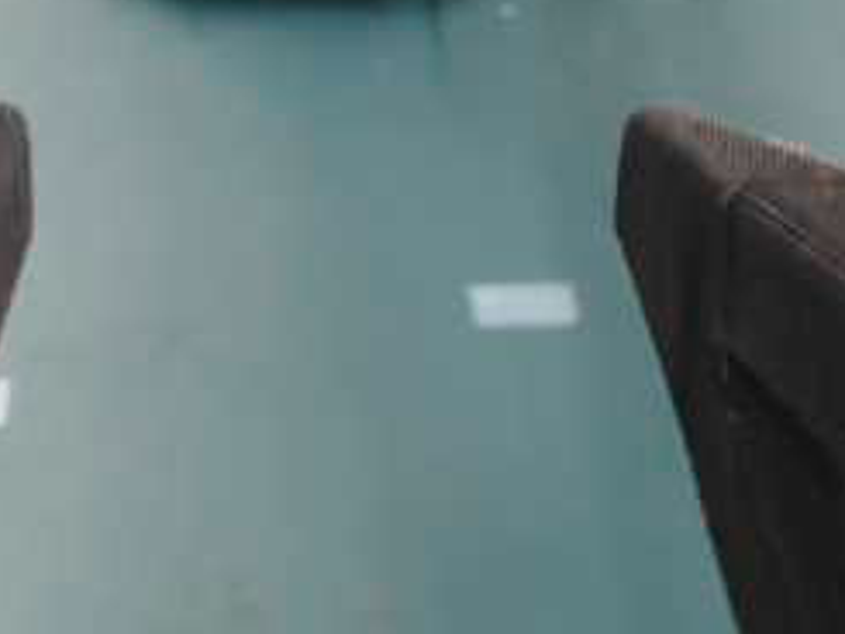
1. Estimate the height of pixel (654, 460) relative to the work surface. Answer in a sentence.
Relative to the work surface, the height of pixel (654, 460) is 0 mm.
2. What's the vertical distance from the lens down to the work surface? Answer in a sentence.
The lens's height over the work surface is 378 mm.
